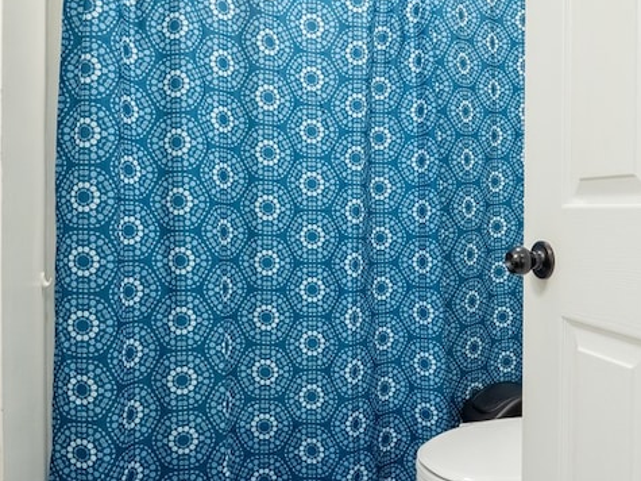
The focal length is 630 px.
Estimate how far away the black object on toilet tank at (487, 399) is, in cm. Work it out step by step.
Edge pixels: (461, 409), (522, 400)
Real span: about 18.7 cm
Span in the image = sqrt((522 - 461)^2 + (409 - 400)^2) = 62 px
Depth = focal length * real span / span in the image = 630 * 18.7 / 62 = 190.0 cm
